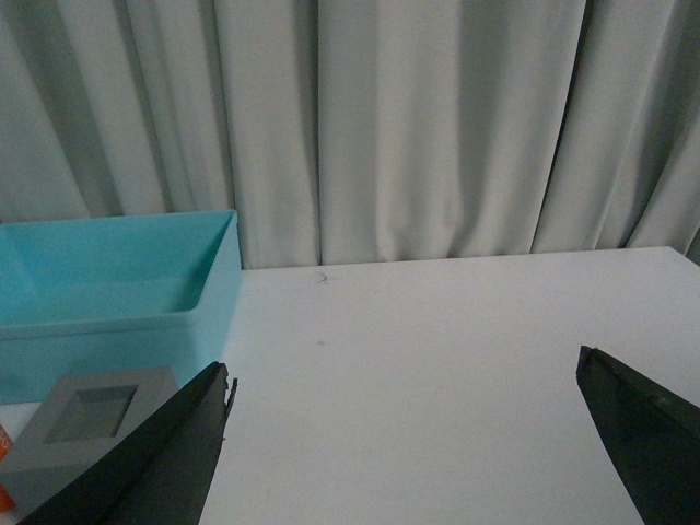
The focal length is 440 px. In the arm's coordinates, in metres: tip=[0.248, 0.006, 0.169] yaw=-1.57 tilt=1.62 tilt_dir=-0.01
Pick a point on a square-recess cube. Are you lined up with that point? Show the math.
Square-recess cube: pixel (93, 420)
Where the gripper would land if lowered vertically: below the image
Error right in the image ≈ -0.219 m
Error up in the image ≈ 0.170 m
Image right, in the arm's axes = (cos(yaw), sin(yaw)) = (cos(-1.57), sin(-1.57)) = (0.001, -1.000)
Image up, in the arm's axes = (-sin(yaw), cos(yaw)) = (1.000, 0.001)
Move = error right * image right + error up * image up = -0.219 * (0.001, -1.000) + 0.170 * (1.000, 0.001) = (0.170, 0.219) m
New position = tip + move = (0.248, 0.006) + (0.170, 0.219) = (0.418, 0.225) m
Length of the move = sqrt(0.170^2 + 0.219^2) = 0.277 m
Lined up (within 0.02 m)? 0.277 >= 0.02, so no
